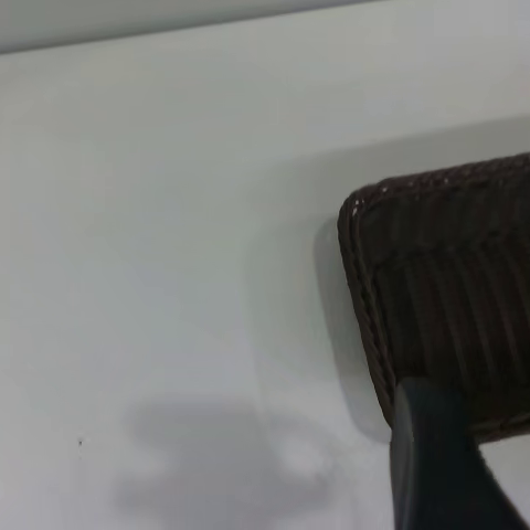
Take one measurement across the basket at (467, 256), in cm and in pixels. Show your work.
Physical size ≈ 19.6 cm
Edge pixels: (458, 166), (509, 435)
Size in the image = √((509 − 458)² + (435 − 166)²) = 274 px
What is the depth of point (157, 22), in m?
0.662
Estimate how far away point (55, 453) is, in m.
0.562
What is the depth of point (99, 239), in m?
0.610
